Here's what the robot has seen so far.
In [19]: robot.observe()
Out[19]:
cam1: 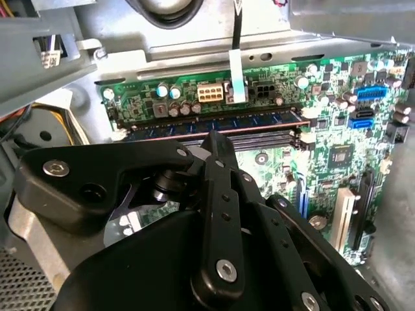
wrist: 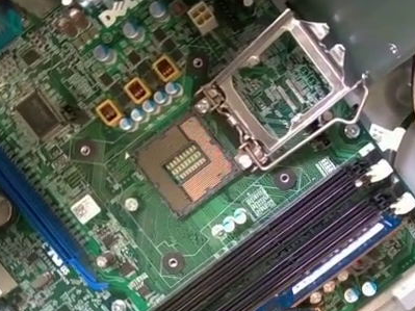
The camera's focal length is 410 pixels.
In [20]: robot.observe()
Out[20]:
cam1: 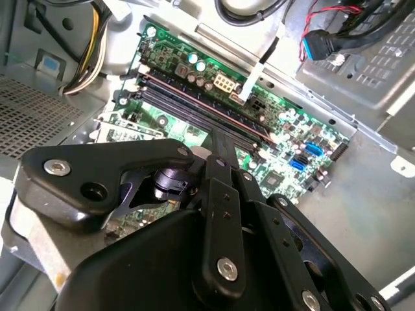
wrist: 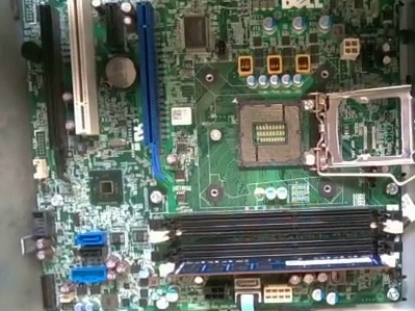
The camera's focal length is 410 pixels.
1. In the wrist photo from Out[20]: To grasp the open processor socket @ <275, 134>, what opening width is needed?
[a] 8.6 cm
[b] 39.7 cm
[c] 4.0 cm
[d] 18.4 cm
[c] 4.0 cm
